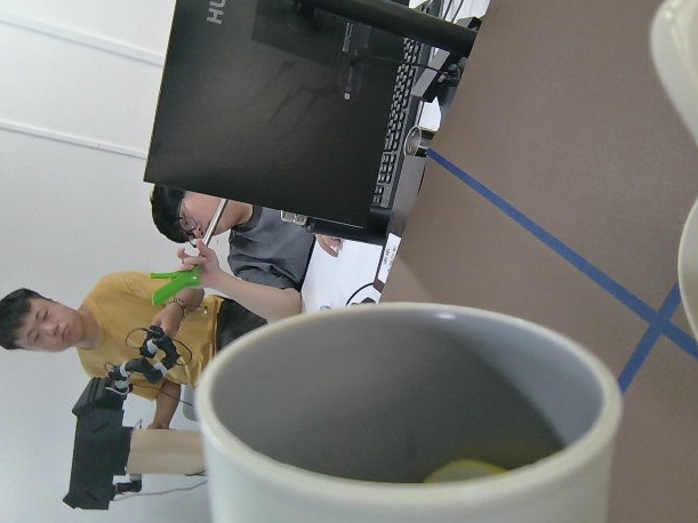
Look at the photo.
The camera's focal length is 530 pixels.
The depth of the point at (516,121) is 54cm.
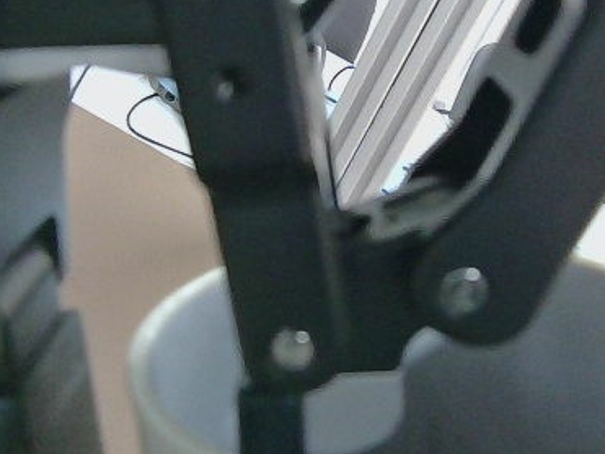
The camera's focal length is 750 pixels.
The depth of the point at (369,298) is 10cm.
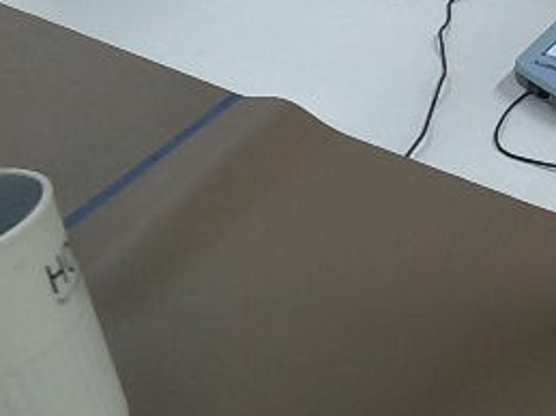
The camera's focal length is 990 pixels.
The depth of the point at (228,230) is 68cm.
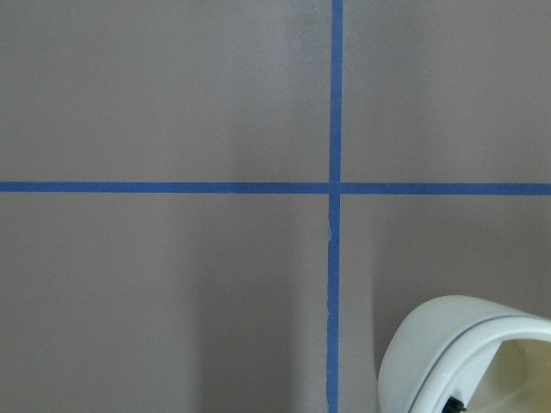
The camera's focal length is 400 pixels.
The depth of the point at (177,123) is 38cm.
